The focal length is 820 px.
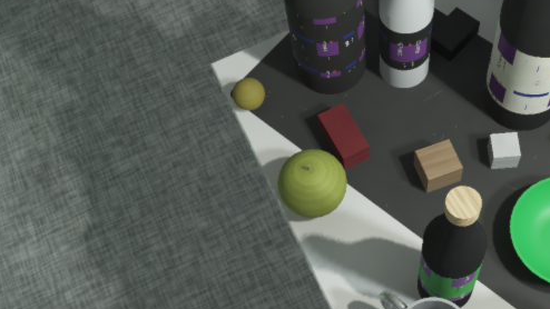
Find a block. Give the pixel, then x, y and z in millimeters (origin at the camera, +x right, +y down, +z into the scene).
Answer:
[453, 33], at (218, -147, 1002)

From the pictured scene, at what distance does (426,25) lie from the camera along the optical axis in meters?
0.90

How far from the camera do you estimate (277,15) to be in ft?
6.06

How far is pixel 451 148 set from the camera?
36.25 inches

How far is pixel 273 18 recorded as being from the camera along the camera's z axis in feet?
6.05

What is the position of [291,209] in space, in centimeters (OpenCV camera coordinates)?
(1.8, 6.2, 91.3)

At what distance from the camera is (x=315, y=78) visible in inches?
38.87

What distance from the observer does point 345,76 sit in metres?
0.98

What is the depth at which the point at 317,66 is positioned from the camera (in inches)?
37.79

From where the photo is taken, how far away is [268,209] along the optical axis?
5.371ft
